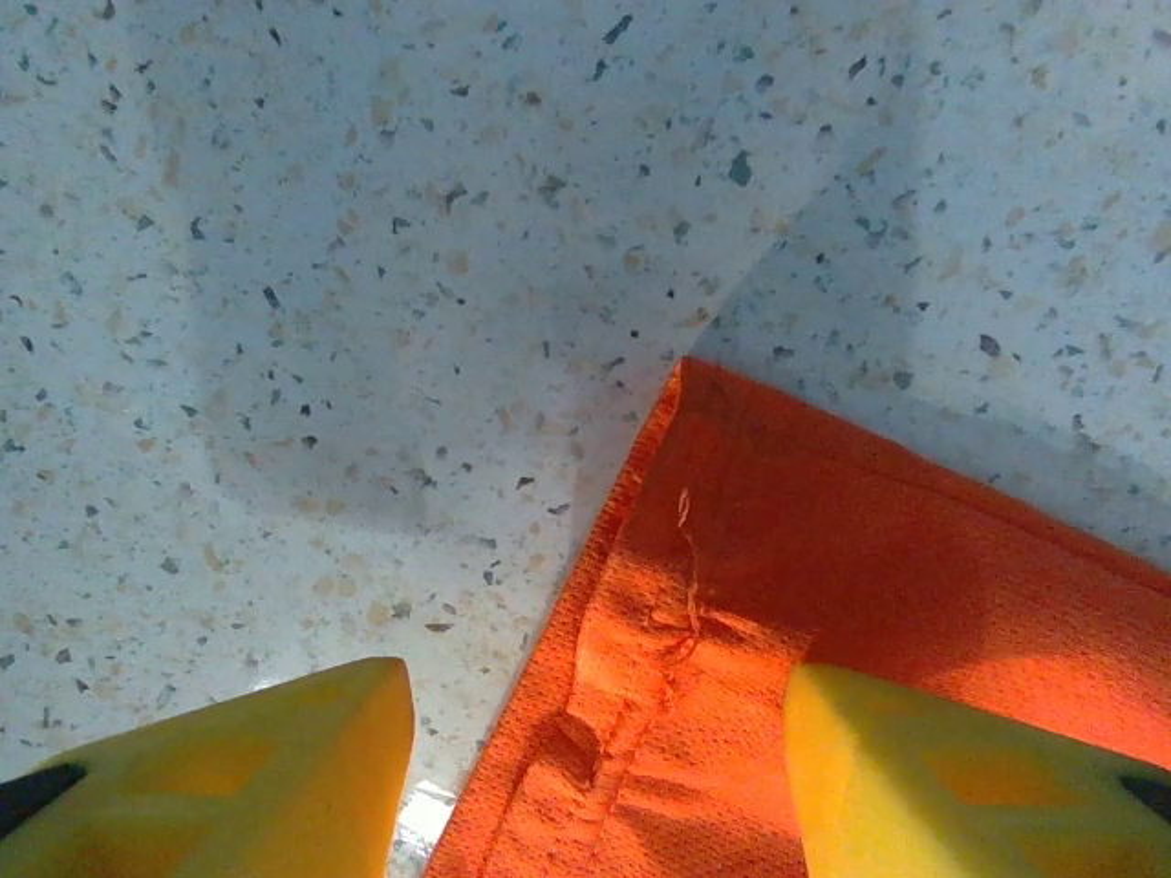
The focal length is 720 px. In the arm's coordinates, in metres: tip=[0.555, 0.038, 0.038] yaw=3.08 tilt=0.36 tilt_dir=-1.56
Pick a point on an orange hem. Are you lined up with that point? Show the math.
Orange hem: pixel (732, 549)
Where the gripper would land: (598, 648)
Error right in the picture ≈ 0.020 m
Error up in the picture ≈ 0.016 m
Picture right, in the arm's axes = (cos(yaw), sin(yaw)) = (cos(3.08), sin(3.08)) = (-0.998, 0.062)
Picture up, in the arm's axes = (-sin(yaw), cos(yaw)) = (-0.062, -0.998)
Move = error right × picture right + error up × picture up = 0.020 × (-0.998, 0.062) + 0.016 × (-0.062, -0.998) = (-0.021, -0.015) m
Target = tip + move = (0.555, 0.038) + (-0.021, -0.015) = (0.534, 0.023) m
Distance to move = √((-0.021)² + (-0.015)²) = 0.026 m
Lined up (within 0.02 m)? 0.026 ≥ 0.02, so no
